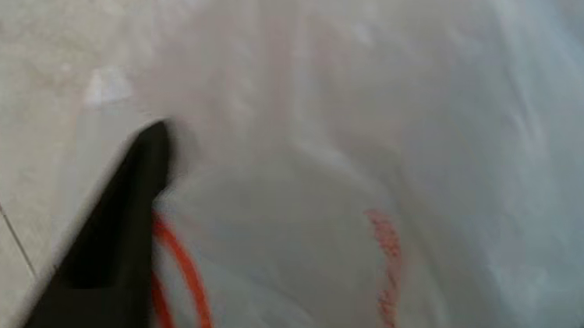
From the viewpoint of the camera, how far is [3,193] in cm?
41.5

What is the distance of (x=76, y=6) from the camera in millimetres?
426

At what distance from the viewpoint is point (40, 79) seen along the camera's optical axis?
0.421m

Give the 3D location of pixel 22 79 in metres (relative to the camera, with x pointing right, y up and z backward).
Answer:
(-0.233, 0.073, -0.420)

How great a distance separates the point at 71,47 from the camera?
1.390 feet

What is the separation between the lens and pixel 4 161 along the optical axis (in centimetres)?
41.6

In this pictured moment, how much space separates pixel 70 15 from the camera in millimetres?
425

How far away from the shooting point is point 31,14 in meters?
0.423

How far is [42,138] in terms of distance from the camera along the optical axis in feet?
1.375

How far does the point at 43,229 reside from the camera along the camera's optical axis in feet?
1.375
